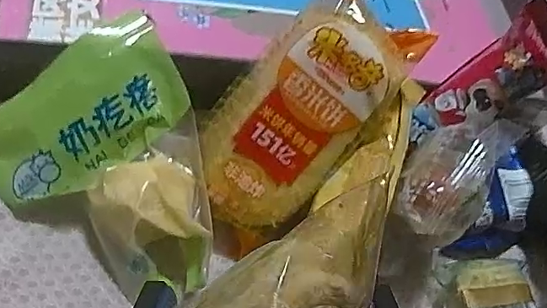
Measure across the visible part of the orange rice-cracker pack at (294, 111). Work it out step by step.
Actual span: about 4.3 cm
Endpoints: (249, 72), (346, 155)
Span in pixels = sqrt((346 - 249)^2 + (155 - 72)^2) = 128 px
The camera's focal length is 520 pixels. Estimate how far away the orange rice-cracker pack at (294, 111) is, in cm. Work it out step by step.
Depth = focal length * actual span / span in pixels = 520 * 4.3 / 128 = 17.5 cm
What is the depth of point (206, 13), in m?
0.229
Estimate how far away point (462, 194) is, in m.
0.167
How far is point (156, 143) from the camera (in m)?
0.170
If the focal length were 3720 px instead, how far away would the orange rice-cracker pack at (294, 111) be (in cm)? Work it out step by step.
Depth = focal length * actual span / span in pixels = 3720 * 4.3 / 128 = 125.0 cm
